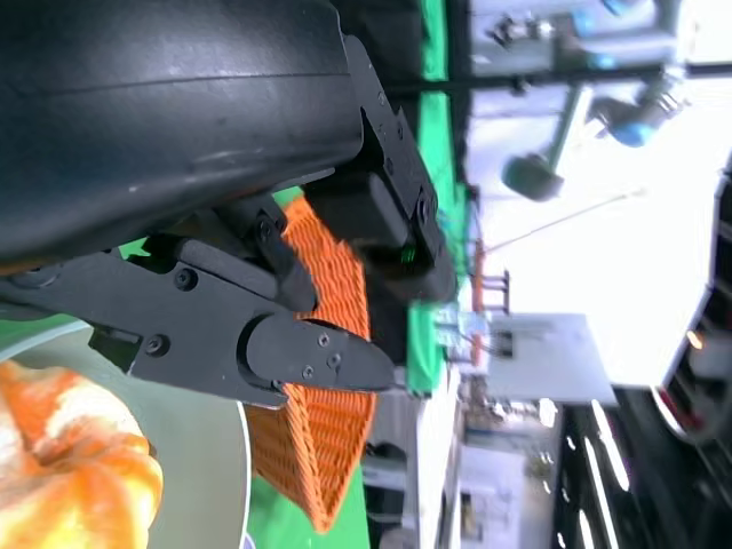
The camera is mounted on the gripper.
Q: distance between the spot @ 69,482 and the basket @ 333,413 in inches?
14.7 inches or so.

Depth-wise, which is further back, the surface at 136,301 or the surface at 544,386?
The surface at 544,386 is further away.

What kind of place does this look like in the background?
It looks like a cluttered indoor room, possibly a workshop or lab, with bright lights.

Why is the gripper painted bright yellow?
The gripper isn't yellow; it's black or dark grey.

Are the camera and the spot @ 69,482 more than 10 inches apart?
no

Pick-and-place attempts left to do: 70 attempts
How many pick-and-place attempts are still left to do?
70 attempts

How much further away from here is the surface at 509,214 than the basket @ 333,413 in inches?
My estimate is 59.9 inches.

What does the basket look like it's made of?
It seems to be made of woven strands, like wicker or plastic made to look like it.

